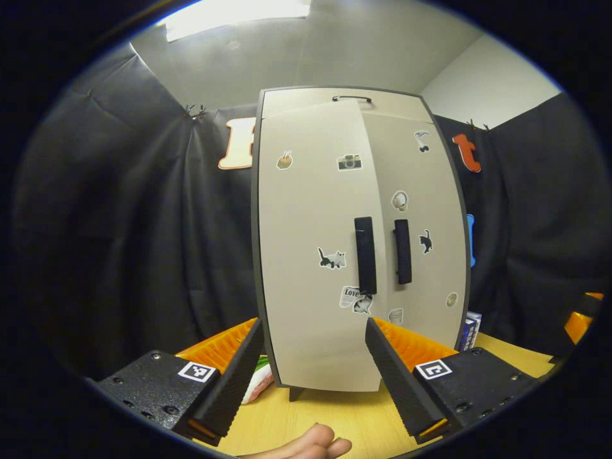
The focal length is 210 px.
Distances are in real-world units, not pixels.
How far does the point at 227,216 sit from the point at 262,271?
44.6cm

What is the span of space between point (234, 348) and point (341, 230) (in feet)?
0.923

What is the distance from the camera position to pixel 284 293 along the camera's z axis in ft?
1.200

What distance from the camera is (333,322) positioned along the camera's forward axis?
1.089ft

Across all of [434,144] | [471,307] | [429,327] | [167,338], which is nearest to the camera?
[429,327]

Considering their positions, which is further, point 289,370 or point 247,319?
point 247,319

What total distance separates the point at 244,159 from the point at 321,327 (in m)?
0.716

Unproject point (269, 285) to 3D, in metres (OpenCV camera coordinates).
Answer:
(-0.070, 0.122, 0.375)

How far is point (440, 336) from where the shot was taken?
0.340m

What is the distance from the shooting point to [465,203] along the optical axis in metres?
0.738

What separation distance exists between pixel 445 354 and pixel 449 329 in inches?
16.90

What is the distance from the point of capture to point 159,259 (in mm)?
570

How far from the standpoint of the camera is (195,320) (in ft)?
2.083

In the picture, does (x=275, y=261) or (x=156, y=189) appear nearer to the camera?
(x=275, y=261)

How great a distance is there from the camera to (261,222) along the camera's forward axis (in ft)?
1.293

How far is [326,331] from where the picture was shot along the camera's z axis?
333 millimetres

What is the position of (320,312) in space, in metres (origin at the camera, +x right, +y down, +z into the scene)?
(0.025, 0.171, 0.341)

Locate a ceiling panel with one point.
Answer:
[236, 16]

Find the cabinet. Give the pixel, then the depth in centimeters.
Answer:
[313, 255], 35.5 centimeters
